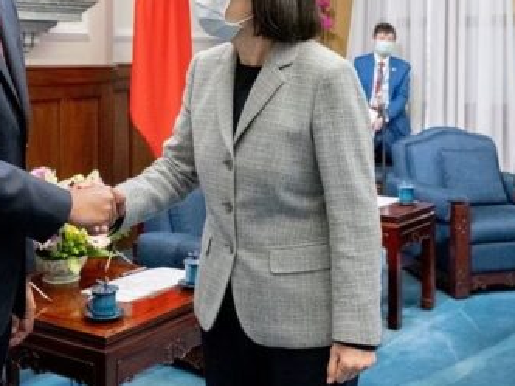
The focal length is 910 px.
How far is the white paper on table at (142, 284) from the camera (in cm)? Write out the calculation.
Opposite edges: (117, 291), (184, 272)
Actual size: about 23.9 cm
Size in the image = sqrt((184 - 117)^2 + (291 - 272)^2) = 70 px
Distance from the camera = focal length * actual size / size in the image = 910 * 23.9 / 70 = 310.7 cm
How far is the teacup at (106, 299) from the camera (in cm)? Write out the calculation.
Opposite edges: (104, 282), (104, 321)
Actual size: about 11.6 cm
Size in the image = 321 - 282 = 39 px
Distance from the camera = focal length * actual size / size in the image = 910 * 11.6 / 39 = 270.7 cm
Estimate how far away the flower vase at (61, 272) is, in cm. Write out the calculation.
Opposite edges: (35, 260), (87, 260)
Actual size: about 17.8 cm
Size in the image = 87 - 35 = 52 px
Distance from the camera = focal length * actual size / size in the image = 910 * 17.8 / 52 = 311.5 cm
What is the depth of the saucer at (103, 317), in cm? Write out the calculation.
Opposite edges: (83, 317), (123, 314)
Actual size: about 11.8 cm
Size in the image = sqrt((123 - 83)^2 + (317 - 314)^2) = 40 px
Distance from the camera = focal length * actual size / size in the image = 910 * 11.8 / 40 = 268.4 cm
